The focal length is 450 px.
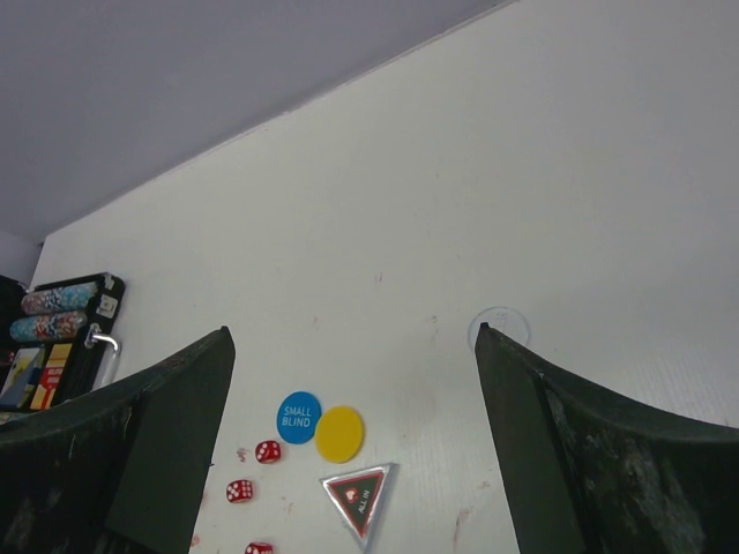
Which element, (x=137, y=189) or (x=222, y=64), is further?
(x=137, y=189)

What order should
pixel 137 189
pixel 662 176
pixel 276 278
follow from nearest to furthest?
pixel 662 176
pixel 276 278
pixel 137 189

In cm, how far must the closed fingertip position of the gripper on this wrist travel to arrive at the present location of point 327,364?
31.4

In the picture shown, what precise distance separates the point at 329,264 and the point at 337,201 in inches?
3.36

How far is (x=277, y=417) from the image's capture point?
1.478 feet

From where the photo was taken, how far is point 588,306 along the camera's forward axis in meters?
0.361

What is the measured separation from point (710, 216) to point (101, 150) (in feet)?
2.640

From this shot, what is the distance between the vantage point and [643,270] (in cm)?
35.2

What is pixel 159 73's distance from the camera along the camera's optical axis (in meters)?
0.608

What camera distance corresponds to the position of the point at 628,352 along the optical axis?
1.096 ft

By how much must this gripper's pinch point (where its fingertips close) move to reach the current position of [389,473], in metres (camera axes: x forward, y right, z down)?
(0.227, 0.020, 0.142)

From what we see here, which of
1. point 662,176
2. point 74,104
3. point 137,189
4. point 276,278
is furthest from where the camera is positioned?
point 137,189

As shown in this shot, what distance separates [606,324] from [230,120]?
1.955ft

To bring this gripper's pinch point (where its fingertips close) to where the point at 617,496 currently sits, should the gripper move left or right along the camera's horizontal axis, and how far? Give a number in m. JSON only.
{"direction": "right", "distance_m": 0.042}

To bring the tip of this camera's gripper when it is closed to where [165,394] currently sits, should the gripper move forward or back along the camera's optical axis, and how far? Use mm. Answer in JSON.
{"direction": "back", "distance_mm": 49}

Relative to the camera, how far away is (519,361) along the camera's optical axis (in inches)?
4.31

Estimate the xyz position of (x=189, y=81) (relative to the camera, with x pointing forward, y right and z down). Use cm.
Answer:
(62.4, -25.4, -27.5)

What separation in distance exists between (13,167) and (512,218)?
789 mm

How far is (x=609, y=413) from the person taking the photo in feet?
0.253

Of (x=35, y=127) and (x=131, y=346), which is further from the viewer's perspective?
(x=35, y=127)

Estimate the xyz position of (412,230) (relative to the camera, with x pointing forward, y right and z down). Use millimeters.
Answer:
(474, 42, -51)

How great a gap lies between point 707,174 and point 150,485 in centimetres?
43.2

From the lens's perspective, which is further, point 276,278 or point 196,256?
point 196,256

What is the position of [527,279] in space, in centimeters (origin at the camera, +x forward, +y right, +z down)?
(39.4, 13.4, 0.0)

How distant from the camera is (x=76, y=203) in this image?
2.694 ft

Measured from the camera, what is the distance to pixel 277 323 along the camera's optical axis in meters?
0.508

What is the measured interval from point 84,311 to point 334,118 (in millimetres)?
440
